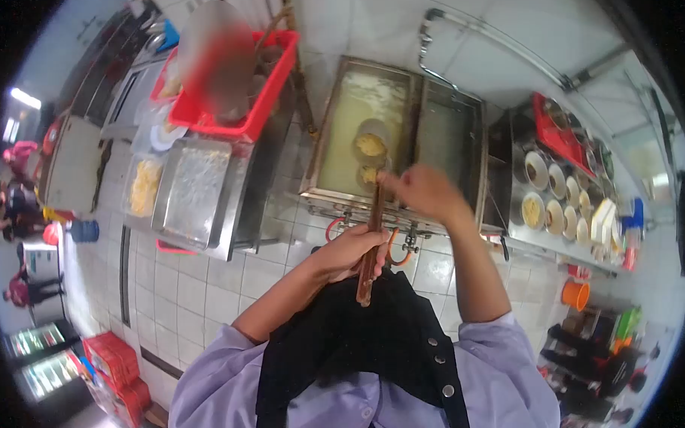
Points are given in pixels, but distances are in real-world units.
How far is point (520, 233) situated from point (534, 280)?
119.3 cm

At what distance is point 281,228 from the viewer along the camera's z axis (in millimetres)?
1555

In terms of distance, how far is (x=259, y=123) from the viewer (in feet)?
2.302

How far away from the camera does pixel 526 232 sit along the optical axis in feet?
2.396

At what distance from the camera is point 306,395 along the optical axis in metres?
0.177

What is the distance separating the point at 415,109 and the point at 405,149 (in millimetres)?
184

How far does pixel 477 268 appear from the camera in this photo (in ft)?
1.023

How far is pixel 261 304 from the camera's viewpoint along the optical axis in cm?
37.4

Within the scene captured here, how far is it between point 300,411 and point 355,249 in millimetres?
257

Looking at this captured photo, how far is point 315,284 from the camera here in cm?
37.1

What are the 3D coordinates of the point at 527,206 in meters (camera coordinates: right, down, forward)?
(0.750, -0.039, 0.720)

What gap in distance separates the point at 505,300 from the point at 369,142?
527mm

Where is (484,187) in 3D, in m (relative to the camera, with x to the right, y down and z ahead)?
(0.541, -0.105, 0.764)

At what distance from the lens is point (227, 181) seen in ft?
2.336

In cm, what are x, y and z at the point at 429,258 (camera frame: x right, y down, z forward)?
(61.3, 30.8, 154.2)

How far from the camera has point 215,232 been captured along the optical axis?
2.257 feet
